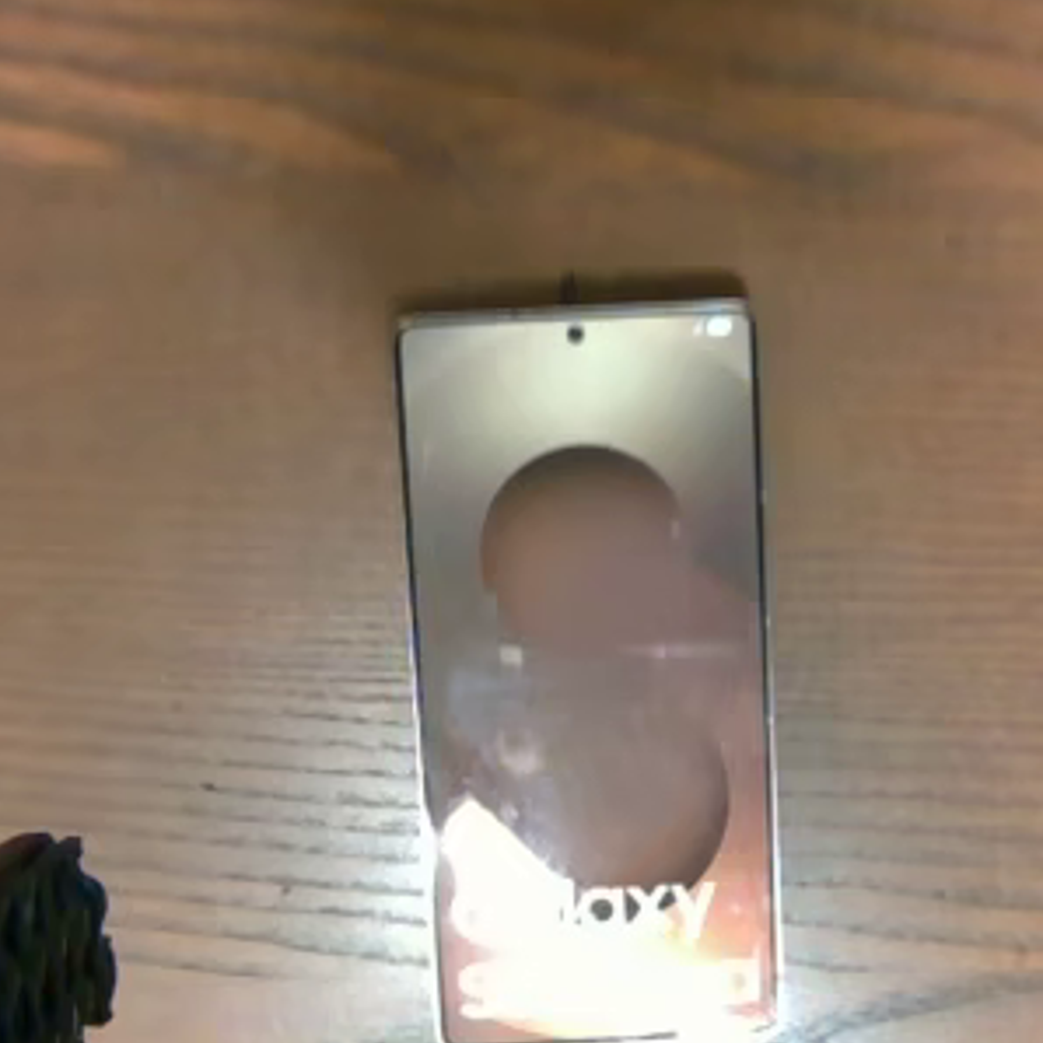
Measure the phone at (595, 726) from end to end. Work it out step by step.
Physical size ≈ 16.4 cm
Endpoints: (574, 305), (612, 1042)
Size in the image = sqrt((612 - 574)^2 + (1042 - 305)^2) = 738 px
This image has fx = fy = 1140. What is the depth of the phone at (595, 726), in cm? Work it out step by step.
Distance from the camera = focal length * physical size / size in the image = 1140 * 16.4 / 738 = 25.3 cm
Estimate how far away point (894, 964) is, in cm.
26.7
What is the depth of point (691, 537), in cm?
24.9
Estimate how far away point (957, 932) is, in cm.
26.7
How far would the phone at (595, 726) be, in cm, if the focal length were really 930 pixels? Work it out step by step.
Distance from the camera = focal length * physical size / size in the image = 930 * 16.4 / 738 = 20.7 cm
